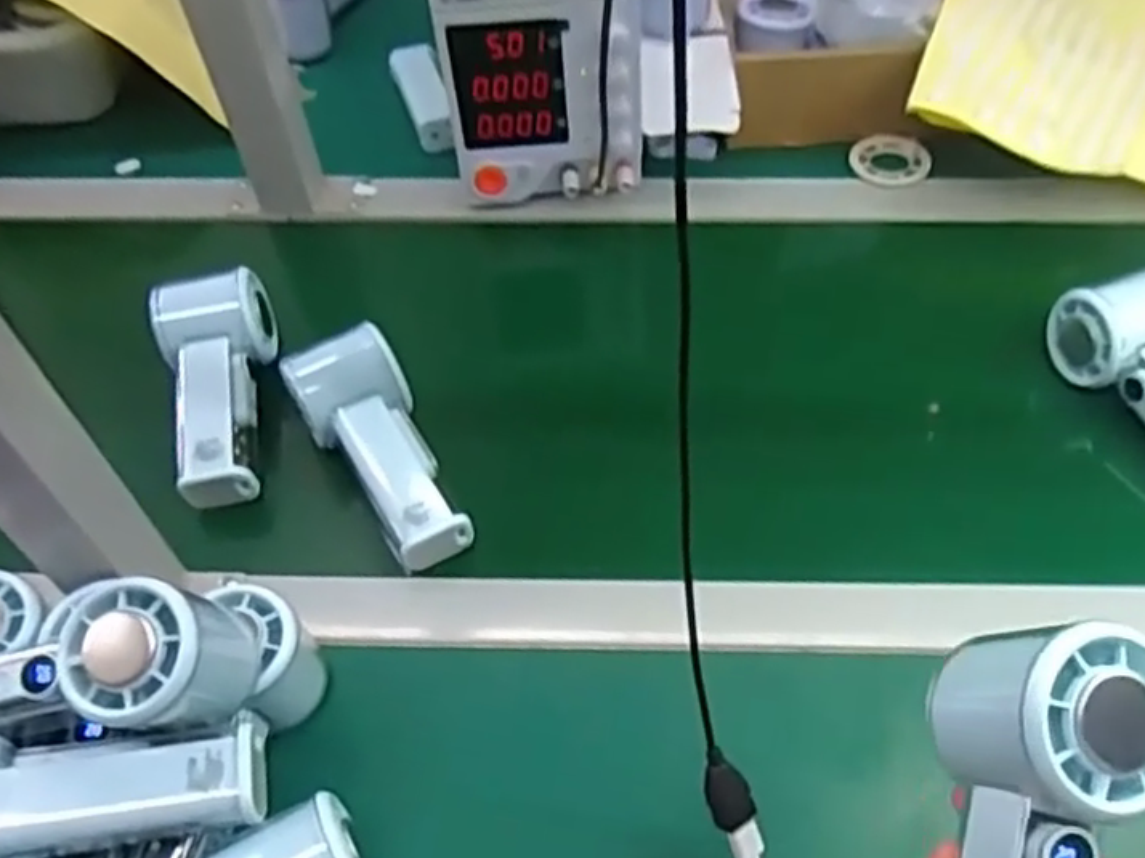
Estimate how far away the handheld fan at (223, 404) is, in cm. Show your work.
Endpoints: (205, 276), (243, 505)
Physical size ≈ 13.5 cm
Apparent size = √((243 - 205)² + (505 - 276)²) = 232 px
Focal length ≈ 980 px
Depth = focal length · physical size / apparent size = 980 · 13.5 / 232 = 57.0 cm
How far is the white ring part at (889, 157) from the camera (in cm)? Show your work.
Endpoints: (847, 160), (932, 160)
Physical size ≈ 6.2 cm
Apparent size = 932 - 847 = 85 px
Depth = focal length · physical size / apparent size = 980 · 6.2 / 85 = 71.5 cm
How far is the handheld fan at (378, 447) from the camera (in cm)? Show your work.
Endpoints: (327, 339), (439, 564)
Physical size ≈ 13.9 cm
Apparent size = √((439 - 327)² + (564 - 339)²) = 251 px
Depth = focal length · physical size / apparent size = 980 · 13.9 / 251 = 54.3 cm
